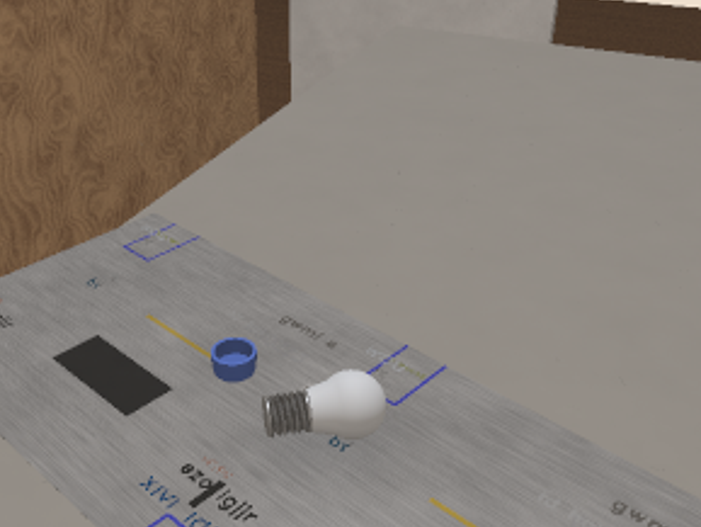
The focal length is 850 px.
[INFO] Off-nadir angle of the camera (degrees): 59°
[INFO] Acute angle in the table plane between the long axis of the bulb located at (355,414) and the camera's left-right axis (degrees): 15°
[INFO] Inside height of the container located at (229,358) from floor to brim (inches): 0.5 inches
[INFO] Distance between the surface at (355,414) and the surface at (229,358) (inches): 4.8 inches
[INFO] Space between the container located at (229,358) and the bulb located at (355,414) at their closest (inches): 1.9 inches
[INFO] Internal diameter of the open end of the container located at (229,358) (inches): 1.0 inches
